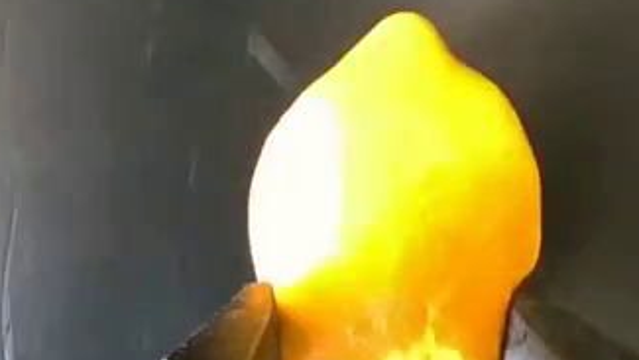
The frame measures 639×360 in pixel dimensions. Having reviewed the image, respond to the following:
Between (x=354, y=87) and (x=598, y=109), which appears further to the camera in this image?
(x=598, y=109)

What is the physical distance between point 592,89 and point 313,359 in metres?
0.08

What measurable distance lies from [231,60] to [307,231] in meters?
0.07

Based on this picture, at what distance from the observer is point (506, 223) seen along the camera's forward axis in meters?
0.09

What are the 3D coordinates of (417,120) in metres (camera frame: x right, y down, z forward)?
(0.014, -0.009, 0.094)

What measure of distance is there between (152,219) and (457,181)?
0.09m

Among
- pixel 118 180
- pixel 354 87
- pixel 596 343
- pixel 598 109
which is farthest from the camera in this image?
pixel 118 180

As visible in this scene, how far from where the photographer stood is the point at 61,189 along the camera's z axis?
15.7 centimetres

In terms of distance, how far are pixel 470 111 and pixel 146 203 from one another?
87 mm

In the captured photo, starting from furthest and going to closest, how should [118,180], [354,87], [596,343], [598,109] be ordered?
[118,180], [598,109], [354,87], [596,343]

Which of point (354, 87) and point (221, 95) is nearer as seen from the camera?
point (354, 87)

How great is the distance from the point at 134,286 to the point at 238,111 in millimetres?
51

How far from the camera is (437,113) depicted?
0.10 m

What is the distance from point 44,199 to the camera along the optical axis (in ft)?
0.52

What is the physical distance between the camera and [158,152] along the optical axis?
5.95 inches

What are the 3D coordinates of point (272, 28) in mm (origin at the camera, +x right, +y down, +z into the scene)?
(-10, -33, 143)

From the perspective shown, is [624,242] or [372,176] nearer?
[372,176]

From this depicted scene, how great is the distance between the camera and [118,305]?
15.8 centimetres

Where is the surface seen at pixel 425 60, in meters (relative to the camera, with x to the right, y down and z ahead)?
(0.017, -0.019, 0.101)

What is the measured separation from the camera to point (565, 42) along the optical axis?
0.13 m

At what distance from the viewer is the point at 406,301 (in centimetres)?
8.8

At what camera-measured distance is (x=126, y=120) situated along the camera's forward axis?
0.15 meters
